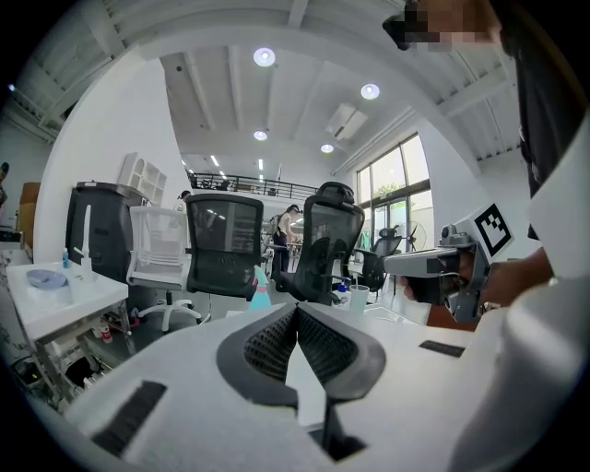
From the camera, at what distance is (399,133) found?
324.8 cm

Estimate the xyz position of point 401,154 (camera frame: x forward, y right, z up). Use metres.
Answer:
(3.647, 3.588, 2.757)

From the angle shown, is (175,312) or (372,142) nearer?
(175,312)

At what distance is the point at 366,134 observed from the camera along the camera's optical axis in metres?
4.337

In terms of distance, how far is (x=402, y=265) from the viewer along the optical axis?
0.514 ft

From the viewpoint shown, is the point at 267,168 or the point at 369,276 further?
the point at 267,168

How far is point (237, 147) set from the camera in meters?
5.019

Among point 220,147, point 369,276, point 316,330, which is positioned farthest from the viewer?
point 220,147

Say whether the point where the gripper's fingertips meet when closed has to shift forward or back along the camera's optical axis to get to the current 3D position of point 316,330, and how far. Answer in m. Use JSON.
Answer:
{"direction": "back", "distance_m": 0.027}

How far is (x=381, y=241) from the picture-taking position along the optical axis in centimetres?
170.4

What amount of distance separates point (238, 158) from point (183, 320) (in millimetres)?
6167

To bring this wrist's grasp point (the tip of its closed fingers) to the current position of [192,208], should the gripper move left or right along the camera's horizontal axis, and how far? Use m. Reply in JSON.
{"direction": "left", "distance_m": 0.609}

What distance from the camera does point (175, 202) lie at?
2682mm

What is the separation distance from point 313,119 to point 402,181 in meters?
3.826

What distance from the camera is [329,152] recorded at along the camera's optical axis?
18.602 ft

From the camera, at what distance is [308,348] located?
0.089 m

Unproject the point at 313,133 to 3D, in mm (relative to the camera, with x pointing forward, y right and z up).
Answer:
(4922, 747, 4197)

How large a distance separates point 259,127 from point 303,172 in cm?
275.0

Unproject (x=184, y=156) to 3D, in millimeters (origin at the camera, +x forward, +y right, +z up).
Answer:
(4605, -4809, 3449)

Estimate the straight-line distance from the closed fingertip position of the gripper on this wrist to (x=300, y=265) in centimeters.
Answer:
75.4

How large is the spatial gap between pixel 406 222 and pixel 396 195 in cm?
100.9

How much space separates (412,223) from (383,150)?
3.033 meters

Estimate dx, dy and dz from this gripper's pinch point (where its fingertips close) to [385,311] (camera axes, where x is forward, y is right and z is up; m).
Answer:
(0.409, 0.400, -0.290)

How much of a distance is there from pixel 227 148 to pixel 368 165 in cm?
619.6

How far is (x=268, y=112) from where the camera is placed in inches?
156.36

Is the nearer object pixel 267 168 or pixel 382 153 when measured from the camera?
pixel 382 153

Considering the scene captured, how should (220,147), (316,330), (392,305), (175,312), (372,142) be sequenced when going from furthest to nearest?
(220,147) → (372,142) → (392,305) → (175,312) → (316,330)
